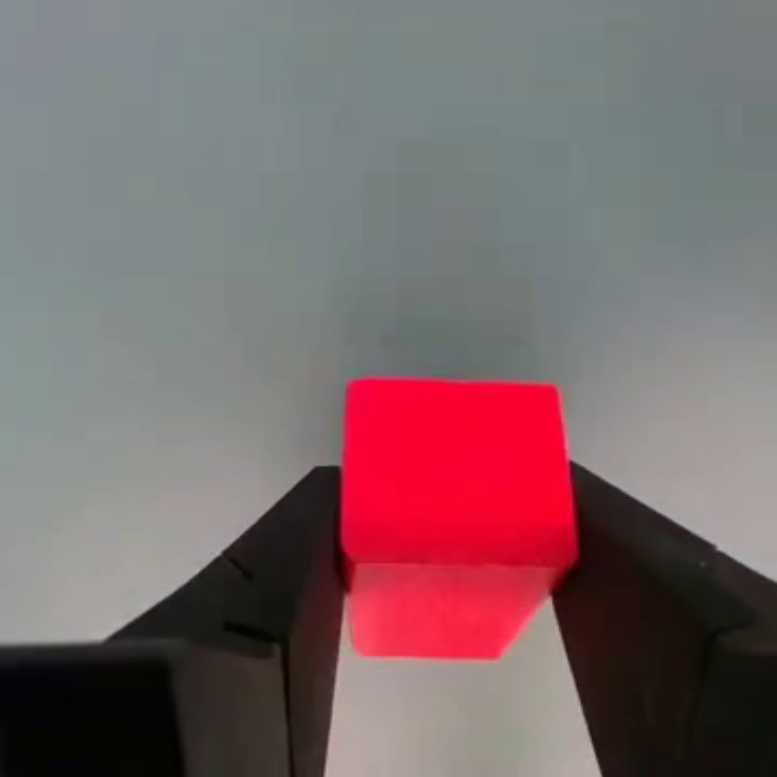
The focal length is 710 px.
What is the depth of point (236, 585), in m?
0.069
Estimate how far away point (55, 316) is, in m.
0.115
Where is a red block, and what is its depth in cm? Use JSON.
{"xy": [458, 512], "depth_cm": 8.4}
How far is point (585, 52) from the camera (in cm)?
8.6
